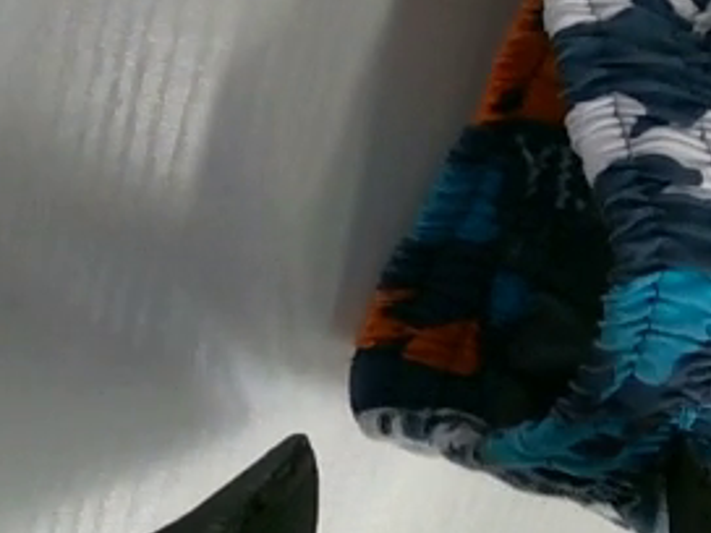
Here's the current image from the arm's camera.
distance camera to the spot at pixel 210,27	144 mm
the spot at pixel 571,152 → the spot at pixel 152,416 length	73 mm
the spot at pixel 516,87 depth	152 mm
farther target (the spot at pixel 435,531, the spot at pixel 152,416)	the spot at pixel 435,531
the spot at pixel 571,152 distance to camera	148 mm
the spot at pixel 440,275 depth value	154 mm
